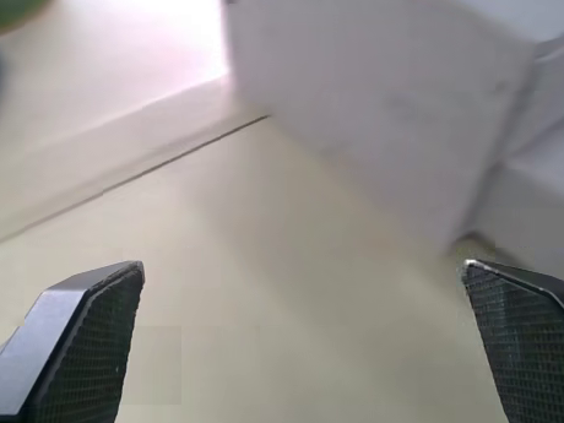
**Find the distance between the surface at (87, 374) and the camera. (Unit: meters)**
0.068 m from the camera.

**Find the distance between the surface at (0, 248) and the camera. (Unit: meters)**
0.257 m from the camera.

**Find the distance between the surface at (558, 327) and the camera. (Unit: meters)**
0.072 m from the camera.

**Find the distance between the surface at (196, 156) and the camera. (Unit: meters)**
0.300 m from the camera.

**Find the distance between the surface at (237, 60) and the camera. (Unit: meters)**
0.311 m from the camera.

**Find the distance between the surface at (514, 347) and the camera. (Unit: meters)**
0.084 m from the camera.

